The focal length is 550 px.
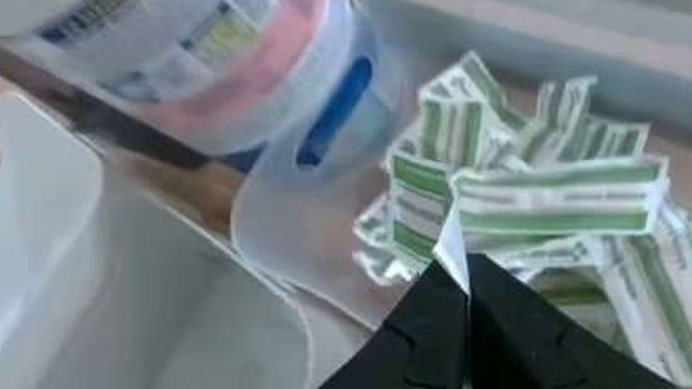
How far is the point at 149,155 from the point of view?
365 mm

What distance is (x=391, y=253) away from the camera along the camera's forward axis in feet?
0.722

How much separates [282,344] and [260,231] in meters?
0.082

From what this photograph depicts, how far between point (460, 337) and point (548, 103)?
177 mm

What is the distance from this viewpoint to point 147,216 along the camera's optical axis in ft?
0.844

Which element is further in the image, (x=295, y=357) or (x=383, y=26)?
(x=295, y=357)

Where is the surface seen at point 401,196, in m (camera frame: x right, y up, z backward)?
(0.024, -0.001, -0.231)

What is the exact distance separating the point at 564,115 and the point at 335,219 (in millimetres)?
118

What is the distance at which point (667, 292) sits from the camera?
0.547 ft

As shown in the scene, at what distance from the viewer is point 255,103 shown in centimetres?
21.5

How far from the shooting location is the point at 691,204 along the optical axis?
20.2 cm

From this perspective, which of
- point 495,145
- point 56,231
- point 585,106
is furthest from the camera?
point 56,231

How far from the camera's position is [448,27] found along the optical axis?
245 mm

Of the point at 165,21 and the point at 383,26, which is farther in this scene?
the point at 383,26

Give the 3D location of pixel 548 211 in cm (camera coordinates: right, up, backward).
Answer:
(6.9, -0.6, -17.9)

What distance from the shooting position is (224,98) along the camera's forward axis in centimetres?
20.8

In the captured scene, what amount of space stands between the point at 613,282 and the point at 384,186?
123mm

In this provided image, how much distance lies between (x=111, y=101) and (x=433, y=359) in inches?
7.29

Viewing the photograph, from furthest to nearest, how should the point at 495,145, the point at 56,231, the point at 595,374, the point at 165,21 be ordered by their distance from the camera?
the point at 56,231
the point at 495,145
the point at 165,21
the point at 595,374

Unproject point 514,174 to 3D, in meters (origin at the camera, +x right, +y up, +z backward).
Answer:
(0.065, 0.008, -0.204)

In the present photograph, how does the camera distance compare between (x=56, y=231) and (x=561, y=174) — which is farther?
(x=56, y=231)

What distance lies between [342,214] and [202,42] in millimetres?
113

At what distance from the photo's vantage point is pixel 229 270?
12.05 inches
